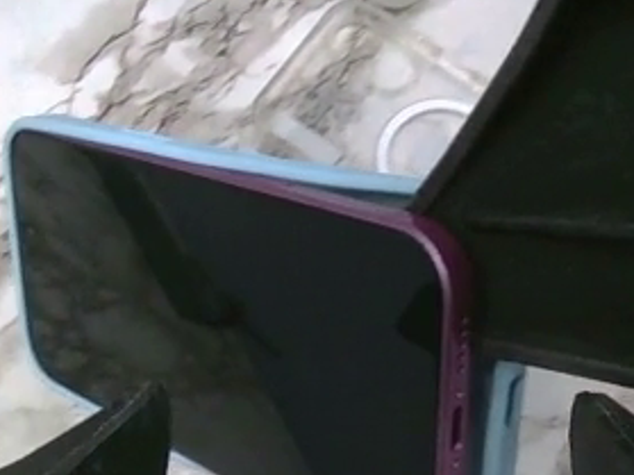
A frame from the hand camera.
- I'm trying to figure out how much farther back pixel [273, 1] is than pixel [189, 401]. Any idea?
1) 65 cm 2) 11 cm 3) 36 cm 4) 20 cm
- 4
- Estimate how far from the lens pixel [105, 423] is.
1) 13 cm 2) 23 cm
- 1
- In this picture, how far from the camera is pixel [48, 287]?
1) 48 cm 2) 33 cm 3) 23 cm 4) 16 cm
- 3
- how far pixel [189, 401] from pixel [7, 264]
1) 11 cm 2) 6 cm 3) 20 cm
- 3
